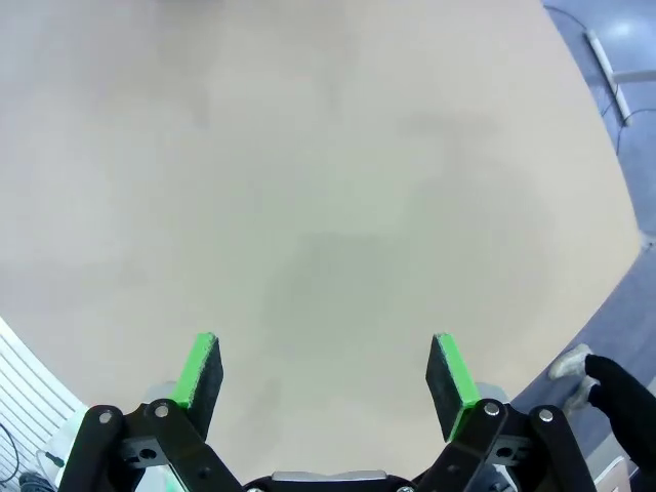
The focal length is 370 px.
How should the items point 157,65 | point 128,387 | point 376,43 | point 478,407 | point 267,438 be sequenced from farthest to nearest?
point 267,438 → point 128,387 → point 376,43 → point 157,65 → point 478,407

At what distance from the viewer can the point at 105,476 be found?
0.065m

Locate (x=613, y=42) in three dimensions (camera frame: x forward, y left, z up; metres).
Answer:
(1.216, -1.405, 1.046)

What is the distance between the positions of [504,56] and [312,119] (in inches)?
7.47

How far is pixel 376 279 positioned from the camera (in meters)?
0.301

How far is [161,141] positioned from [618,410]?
6.084 ft

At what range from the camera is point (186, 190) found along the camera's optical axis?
255 mm

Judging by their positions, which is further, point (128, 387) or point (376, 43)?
point (128, 387)

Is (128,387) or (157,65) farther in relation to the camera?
(128,387)

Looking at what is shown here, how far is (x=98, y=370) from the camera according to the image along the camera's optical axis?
272 mm

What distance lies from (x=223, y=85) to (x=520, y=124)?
0.257m

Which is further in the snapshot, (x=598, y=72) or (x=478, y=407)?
(x=598, y=72)

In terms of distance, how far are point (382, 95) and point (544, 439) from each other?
25.6 centimetres

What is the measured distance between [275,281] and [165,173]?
117mm

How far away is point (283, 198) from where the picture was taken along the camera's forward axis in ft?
0.890

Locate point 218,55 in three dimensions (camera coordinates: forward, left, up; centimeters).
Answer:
(23.7, 8.1, 14.5)

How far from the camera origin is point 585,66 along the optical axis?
122.9cm

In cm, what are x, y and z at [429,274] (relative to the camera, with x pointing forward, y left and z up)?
(31.0, -8.6, -1.7)

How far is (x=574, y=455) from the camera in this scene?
0.224 ft

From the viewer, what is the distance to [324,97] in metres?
0.259

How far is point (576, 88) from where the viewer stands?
0.978 ft

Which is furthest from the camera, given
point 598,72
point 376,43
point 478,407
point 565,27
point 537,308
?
point 598,72
